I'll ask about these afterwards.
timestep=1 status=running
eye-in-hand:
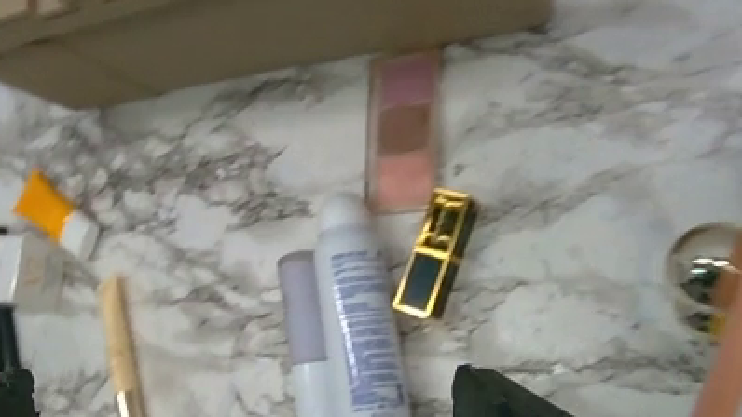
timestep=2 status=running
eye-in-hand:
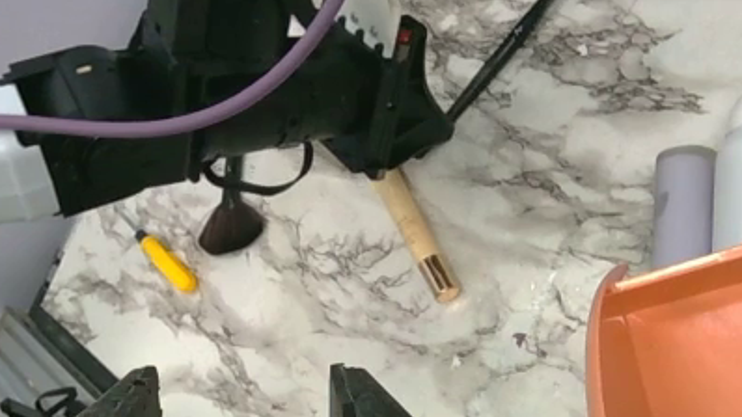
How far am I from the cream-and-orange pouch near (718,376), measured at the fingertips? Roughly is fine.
About 175 mm.
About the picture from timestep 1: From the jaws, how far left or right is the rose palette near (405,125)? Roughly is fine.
Estimate: 89 mm right.
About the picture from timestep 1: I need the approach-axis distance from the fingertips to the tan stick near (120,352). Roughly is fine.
About 243 mm along the axis.
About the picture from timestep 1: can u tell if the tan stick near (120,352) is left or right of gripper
Easy: left.
